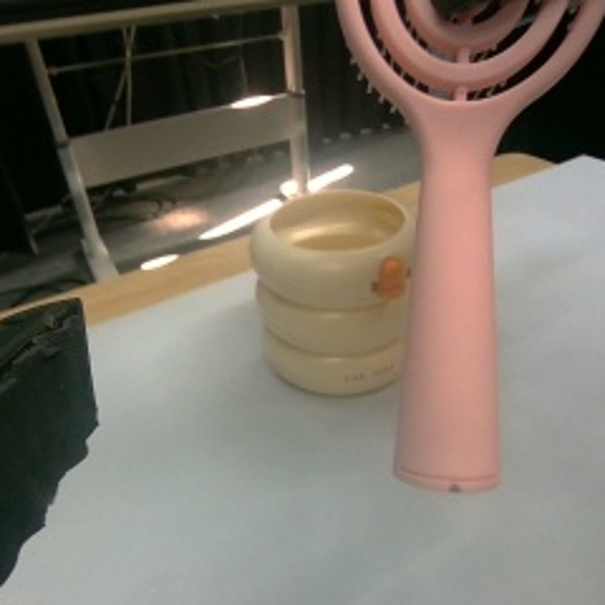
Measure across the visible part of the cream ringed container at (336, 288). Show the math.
True size ≈ 12.6 cm
Edges: (332, 190), (332, 394)
Size in the image = 394 - 190 = 204 px
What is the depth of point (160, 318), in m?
0.412
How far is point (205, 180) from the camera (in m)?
2.252
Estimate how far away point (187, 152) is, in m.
1.743
